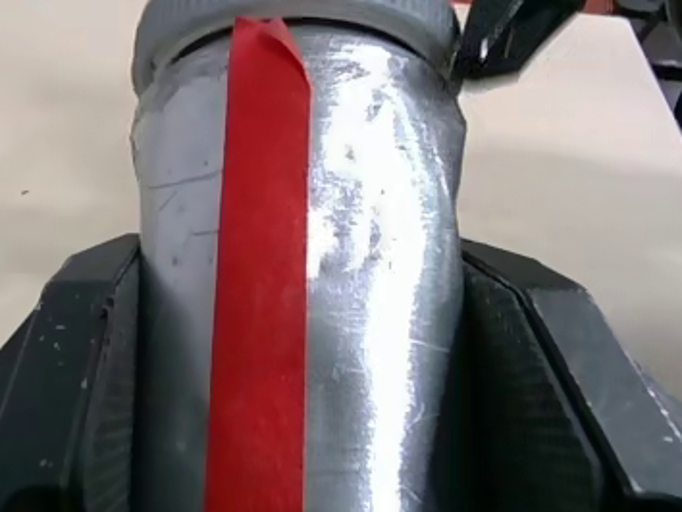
### Find the distance between point x=191, y=189 and the camera. A rough figure will do.
I'd estimate 9 cm.

### Compute the norm of the vector from point x=212, y=122 to point x=338, y=416. A rough figure will do.
Close to 4 cm.

### How far back from the lens is point x=557, y=384? A rough figure will do.
7 cm.

### Is point x=442, y=443 less than 20 cm from the camera? Write 1 for yes and 0 for no.
1

### Work out how far point x=212, y=122 is from the camera's viewpoint. A rough figure will do.
It's roughly 9 cm from the lens.

